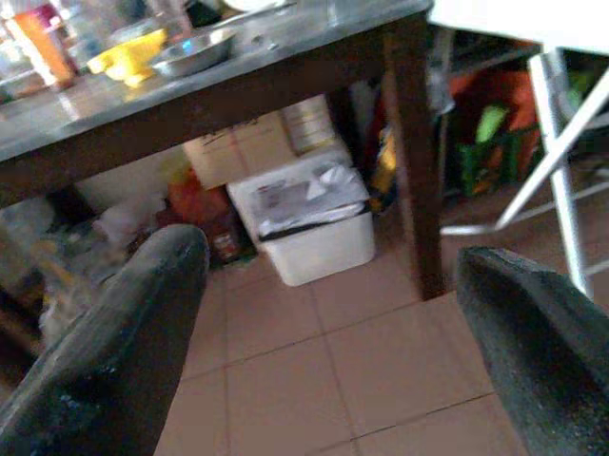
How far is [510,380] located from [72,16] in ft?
3.671

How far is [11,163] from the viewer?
0.581m

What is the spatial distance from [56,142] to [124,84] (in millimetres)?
170

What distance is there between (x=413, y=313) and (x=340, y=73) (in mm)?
639

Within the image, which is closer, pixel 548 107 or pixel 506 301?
pixel 506 301

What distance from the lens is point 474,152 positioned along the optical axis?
1.084 m

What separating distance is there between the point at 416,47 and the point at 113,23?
2.786ft

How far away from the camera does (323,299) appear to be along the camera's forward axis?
1110mm

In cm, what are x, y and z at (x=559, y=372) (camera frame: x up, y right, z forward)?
(-2.5, 4.2, 6.5)

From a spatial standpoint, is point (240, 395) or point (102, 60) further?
point (240, 395)

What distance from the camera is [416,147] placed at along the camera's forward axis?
0.728 meters

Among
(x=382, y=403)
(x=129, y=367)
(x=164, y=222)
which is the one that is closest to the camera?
(x=129, y=367)

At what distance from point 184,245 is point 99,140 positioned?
0.596 m

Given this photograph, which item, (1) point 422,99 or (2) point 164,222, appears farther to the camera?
(2) point 164,222

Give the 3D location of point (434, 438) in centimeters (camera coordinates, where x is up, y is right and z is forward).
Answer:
(-43.2, 25.3, 77.8)

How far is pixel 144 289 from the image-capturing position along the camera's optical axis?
7.0cm

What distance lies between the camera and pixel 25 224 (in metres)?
1.101

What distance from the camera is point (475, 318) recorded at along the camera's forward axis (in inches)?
3.64

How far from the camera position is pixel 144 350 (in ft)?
0.216

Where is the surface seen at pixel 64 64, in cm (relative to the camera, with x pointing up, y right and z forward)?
(35.0, -53.2, 83.6)

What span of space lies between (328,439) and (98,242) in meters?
0.876

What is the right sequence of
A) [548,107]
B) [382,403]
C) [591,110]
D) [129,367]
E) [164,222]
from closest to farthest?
[129,367] < [591,110] < [548,107] < [382,403] < [164,222]

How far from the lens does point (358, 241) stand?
1.093 meters
